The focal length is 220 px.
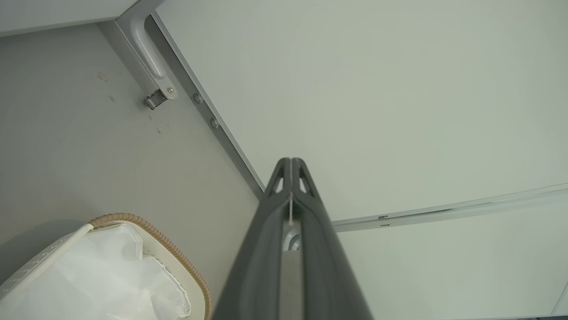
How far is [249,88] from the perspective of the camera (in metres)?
0.64

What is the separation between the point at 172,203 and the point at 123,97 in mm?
290

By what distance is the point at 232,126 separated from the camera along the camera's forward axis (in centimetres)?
72.9

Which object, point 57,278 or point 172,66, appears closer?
point 57,278

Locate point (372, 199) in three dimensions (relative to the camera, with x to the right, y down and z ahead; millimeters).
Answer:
(324, 143, 806)

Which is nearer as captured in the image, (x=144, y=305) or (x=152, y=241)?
(x=152, y=241)

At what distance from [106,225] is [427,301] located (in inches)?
57.45

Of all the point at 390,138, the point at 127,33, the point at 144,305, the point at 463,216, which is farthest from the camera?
the point at 463,216

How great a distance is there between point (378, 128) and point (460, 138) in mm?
227

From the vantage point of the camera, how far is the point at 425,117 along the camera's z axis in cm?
59.0

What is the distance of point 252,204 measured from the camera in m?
0.90

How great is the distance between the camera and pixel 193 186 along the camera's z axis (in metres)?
0.65

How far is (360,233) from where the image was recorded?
3.039 feet

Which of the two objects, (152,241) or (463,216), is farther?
(463,216)

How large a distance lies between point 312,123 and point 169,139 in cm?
41.7

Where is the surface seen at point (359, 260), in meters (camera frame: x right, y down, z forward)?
(0.355, 0.472, 1.034)

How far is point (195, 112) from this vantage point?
73.2cm

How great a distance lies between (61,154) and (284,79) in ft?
1.69

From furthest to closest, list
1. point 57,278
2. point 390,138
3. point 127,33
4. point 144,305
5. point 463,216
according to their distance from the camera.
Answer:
point 463,216 → point 390,138 → point 127,33 → point 144,305 → point 57,278

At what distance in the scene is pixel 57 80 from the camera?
0.40 m

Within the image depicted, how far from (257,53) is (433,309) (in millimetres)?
1539

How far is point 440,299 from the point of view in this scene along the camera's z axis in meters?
1.10

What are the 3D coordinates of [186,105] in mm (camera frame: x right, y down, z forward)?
(-315, -177, 698)
